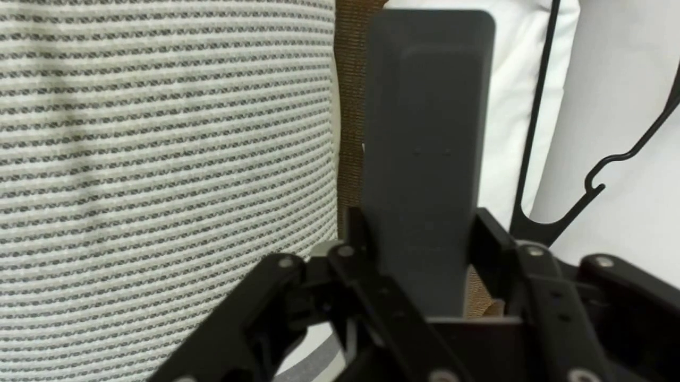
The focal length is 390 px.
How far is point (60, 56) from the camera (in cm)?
17.2
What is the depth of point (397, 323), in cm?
8.5
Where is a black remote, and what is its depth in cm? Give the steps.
Location: (427, 132)
Edge pixels: (364, 155), (480, 166)
Size in the image = √((480 − 364)² + (166 − 155)²) = 117 px
True size ≈ 4.3 cm
Distance = focal length × true size / size in the image = 390 × 4.3 / 117 = 14.3 cm
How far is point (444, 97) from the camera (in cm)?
13.4
